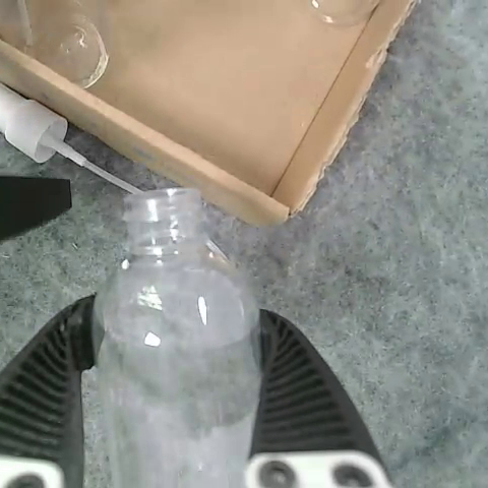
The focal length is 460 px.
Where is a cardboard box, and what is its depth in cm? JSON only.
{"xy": [235, 97], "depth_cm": 23.1}
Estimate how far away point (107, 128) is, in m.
0.183
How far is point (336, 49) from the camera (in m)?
0.239
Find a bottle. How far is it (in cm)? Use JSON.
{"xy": [176, 317], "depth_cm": 11.7}
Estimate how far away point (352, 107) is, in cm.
19.1
